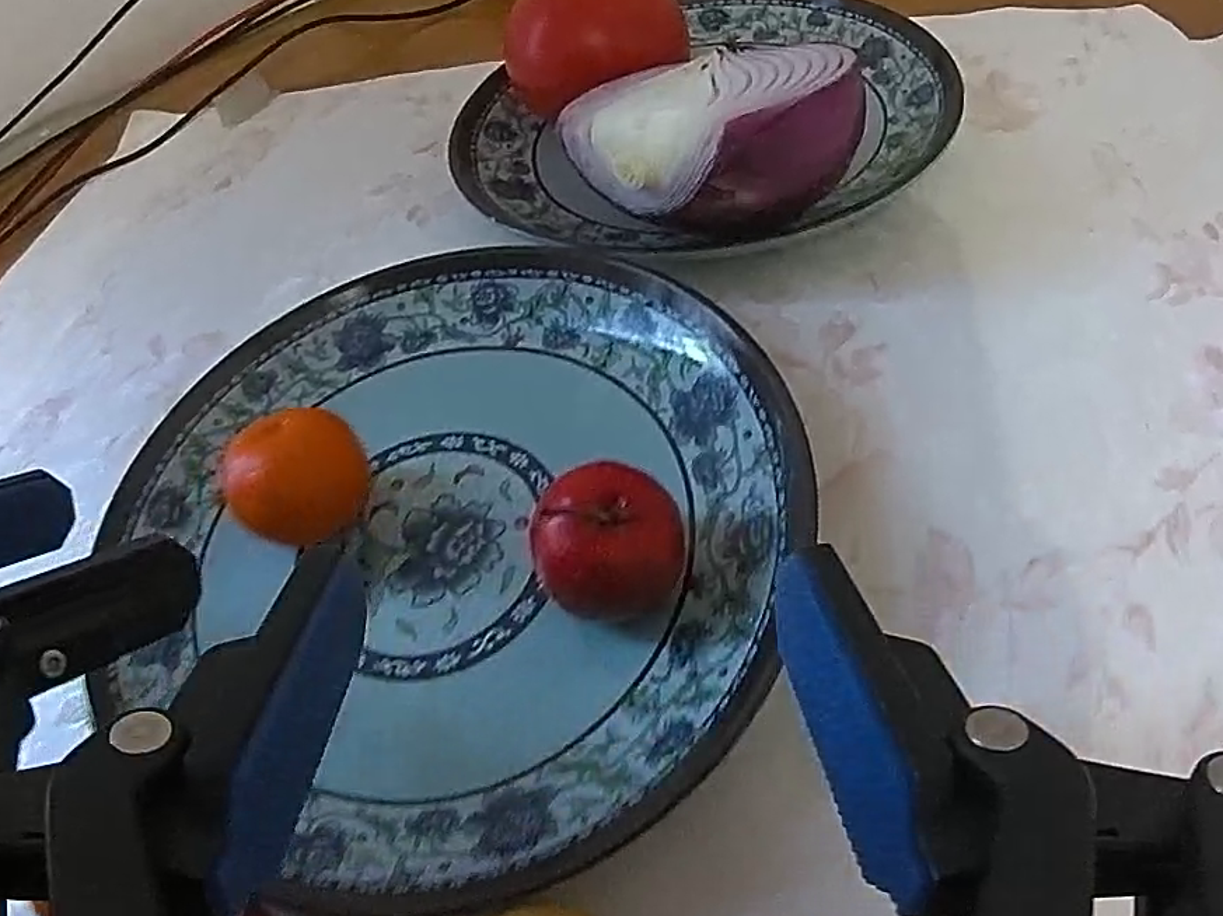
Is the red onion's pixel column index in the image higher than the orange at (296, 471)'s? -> yes
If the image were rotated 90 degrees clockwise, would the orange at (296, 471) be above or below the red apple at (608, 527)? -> above
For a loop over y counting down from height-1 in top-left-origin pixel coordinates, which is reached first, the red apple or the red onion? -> the red apple
